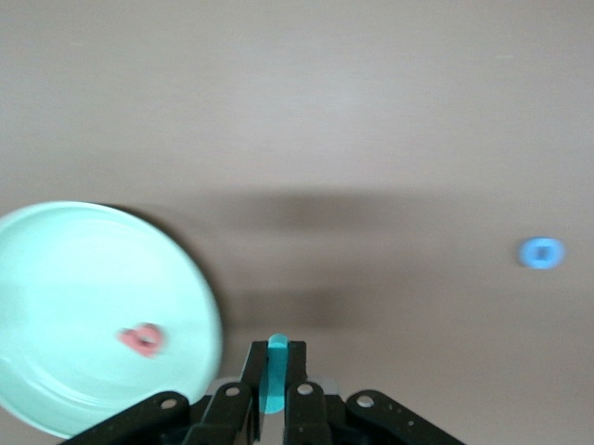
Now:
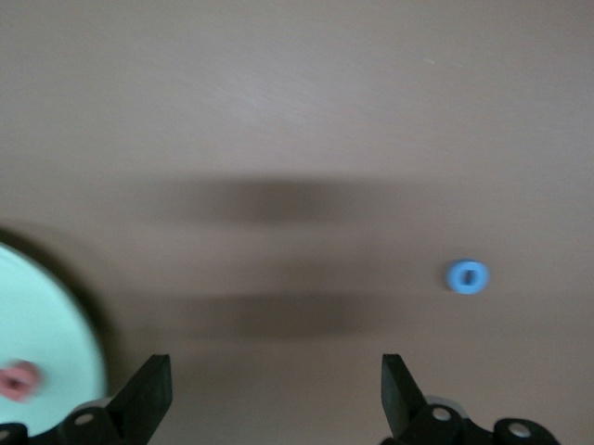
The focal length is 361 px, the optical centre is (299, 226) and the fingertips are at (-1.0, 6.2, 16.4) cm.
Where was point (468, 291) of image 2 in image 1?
[543, 266]
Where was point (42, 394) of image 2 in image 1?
[165, 352]
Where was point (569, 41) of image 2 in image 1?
out of view
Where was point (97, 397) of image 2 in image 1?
[214, 358]
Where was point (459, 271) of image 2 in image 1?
[532, 247]
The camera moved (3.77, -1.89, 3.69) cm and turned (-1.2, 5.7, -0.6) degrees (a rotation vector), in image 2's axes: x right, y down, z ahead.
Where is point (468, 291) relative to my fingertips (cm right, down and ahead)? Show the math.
Same point in image 1: (543, 266)
Lens distortion: small
Corrected for the turn = (543, 266) rotated by (1.2, -5.7, 0.6) degrees = (493, 258)
Disparity in y = 258 - 291 = -33 px
Pixels from centre = 258 - 226 = 32 px
Depth = (focal length * move down - pixels from centre * move ahead) / disparity = (361 * (-1.89) - 32 * 3.69) / (-33) = (-682.29 - 118.08) / (-33) = -800.37 / (-33) = 24.3 cm
Right of the camera = (x - centre x) * depth / focal length = (468 - 299) * 24.3 / 361 = 11.4 cm
Down from the camera = (y - centre y) * depth / focal length = (291 - 226) * 24.3 / 361 = 4.4 cm
Offset = (right, down, depth) - fingertips = (11.4, 4.4, 24.3) - (-1.0, 6.2, 16.4) = (12.4, -1.8, 7.9) cm
Between the fingers? no
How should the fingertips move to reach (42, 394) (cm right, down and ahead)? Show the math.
Same point in image 1: (165, 352)
Lens distortion: small
Corrected for the turn = (165, 352) rotated by (1.2, -5.7, 0.6) degrees = (122, 347)
Disparity in x = 122 - 42 = 80 px
Pixels from centre = 122 - 299 = -177 px
Depth = (focal length * move right - pixels from centre * move ahead) / disparity = (361 * 3.77 - (-177) * 3.69) / 80 = (1360.97 - (-653.13)) / 80 = 2014.1 / 80 = 25.2 cm
Right of the camera ≈ -18.2 cm
Down from the camera ≈ 11.8 cm
Offset = (right, down, depth) - fingertips = (-18.2, 11.8, 25.2) - (-1.0, 6.2, 16.4) = (-17.2, 5.6, 8.8) cm
Between the fingers? no
